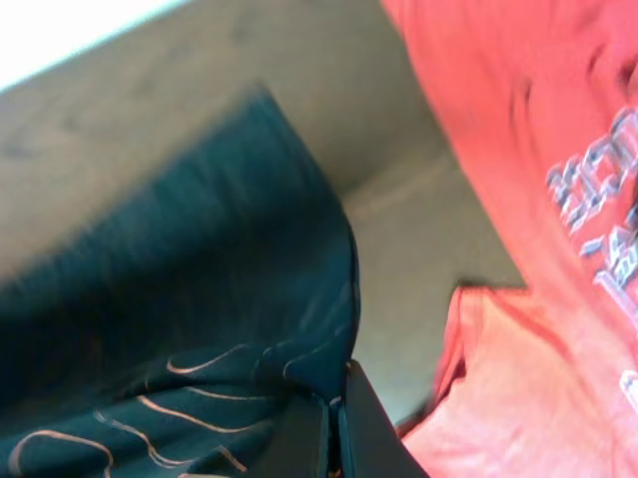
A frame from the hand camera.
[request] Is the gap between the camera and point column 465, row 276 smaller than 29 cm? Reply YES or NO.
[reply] NO.
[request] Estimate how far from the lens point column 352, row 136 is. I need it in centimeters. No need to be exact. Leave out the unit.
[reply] 44
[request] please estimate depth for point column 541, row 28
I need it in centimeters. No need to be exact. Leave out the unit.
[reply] 40
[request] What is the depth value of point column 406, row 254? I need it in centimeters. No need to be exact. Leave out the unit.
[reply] 41
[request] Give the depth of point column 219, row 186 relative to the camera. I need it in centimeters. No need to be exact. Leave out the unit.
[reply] 47
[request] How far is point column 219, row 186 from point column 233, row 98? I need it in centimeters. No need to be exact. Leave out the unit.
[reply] 10
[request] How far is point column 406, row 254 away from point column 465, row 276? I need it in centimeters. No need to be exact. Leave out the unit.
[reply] 6
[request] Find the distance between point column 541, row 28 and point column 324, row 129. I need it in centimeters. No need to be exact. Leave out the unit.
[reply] 23
